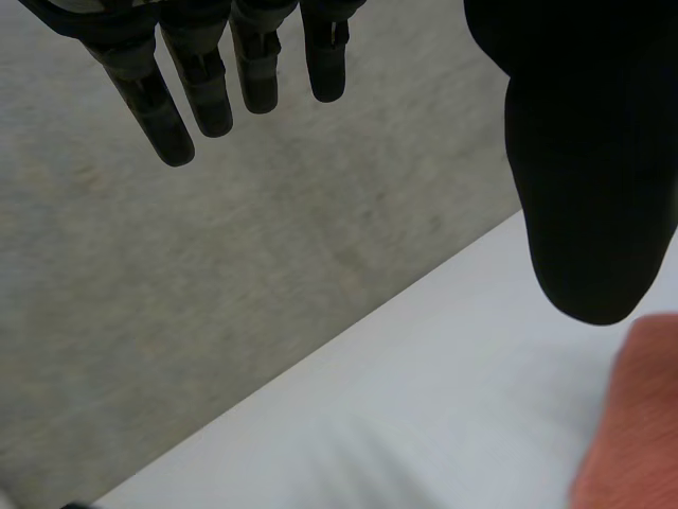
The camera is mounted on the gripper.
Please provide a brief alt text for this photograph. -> Black robotic fingers above a white surface
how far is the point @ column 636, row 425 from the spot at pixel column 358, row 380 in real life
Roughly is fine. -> 13 inches
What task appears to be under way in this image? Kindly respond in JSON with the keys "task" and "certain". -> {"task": "unclear; a robotic hand is held above a white surface near a reddish-orange item", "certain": false}
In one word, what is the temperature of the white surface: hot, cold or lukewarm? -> Unknown
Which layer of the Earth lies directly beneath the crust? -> The mantle
